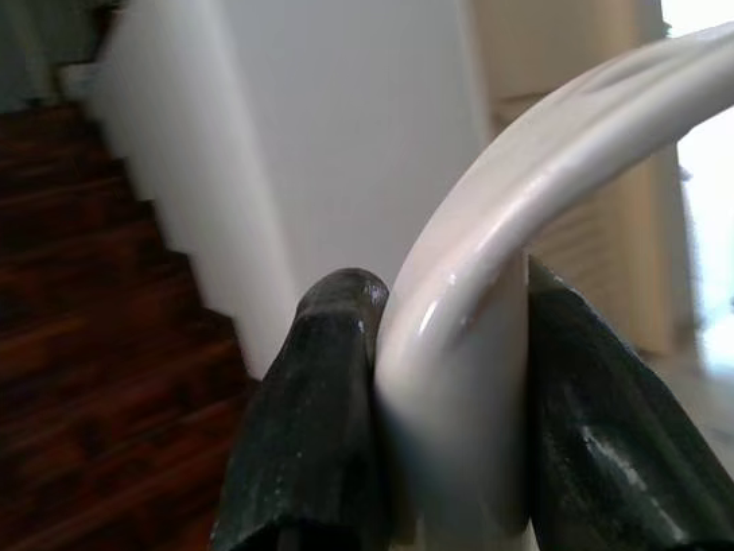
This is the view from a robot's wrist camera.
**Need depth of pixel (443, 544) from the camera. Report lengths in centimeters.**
Pixel (443, 544) sits about 6.7 centimeters away.

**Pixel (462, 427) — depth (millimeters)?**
Pixel (462, 427) sits about 62 millimeters away.

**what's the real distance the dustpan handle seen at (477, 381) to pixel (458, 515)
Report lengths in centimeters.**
Around 1.8 centimeters.

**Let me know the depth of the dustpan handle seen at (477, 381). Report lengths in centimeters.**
I'd say 6.1 centimeters.

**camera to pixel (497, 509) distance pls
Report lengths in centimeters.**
The depth is 6.6 centimeters.

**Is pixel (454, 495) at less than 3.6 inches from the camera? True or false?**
true

